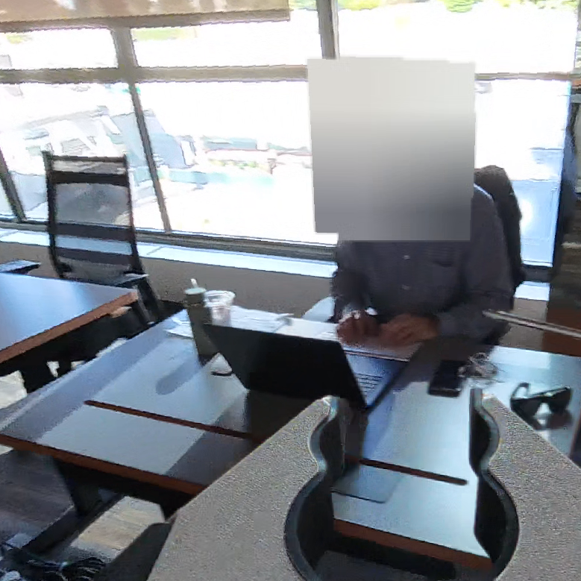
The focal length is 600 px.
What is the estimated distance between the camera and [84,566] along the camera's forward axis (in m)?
1.755

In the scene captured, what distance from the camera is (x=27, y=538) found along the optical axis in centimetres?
202.1

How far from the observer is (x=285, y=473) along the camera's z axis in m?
0.103

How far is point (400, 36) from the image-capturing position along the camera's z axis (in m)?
3.027

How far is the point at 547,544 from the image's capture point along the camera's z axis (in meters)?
0.077

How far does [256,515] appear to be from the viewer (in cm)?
9.2

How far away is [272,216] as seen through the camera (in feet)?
12.187

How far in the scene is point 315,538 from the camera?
99mm

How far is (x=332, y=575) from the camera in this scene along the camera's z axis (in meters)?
1.632
